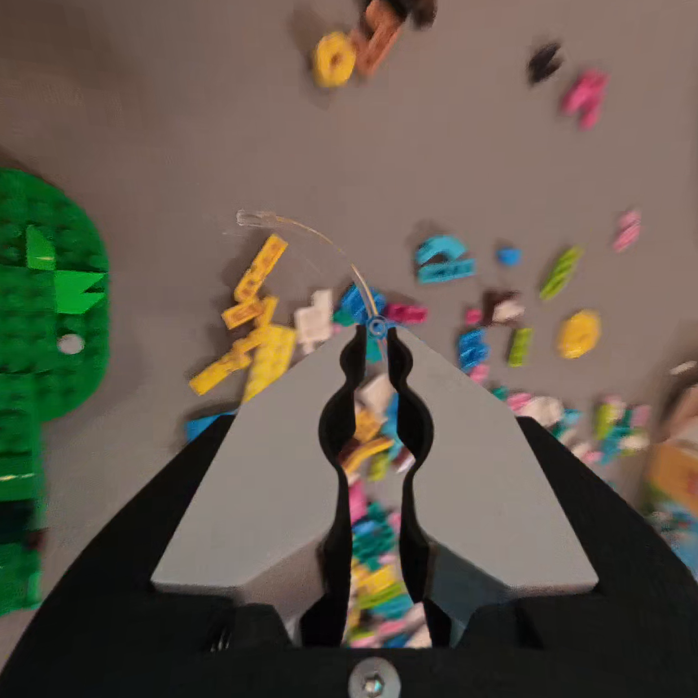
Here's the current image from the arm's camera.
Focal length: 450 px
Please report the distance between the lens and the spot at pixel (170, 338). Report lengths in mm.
207 millimeters
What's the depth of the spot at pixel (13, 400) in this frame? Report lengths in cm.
18.3 centimeters
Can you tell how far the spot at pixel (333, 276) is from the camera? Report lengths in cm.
22.7 centimeters
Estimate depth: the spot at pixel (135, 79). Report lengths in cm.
17.9 centimeters
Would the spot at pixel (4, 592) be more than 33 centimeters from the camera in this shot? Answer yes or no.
no
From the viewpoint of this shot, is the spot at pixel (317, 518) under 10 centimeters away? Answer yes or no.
yes
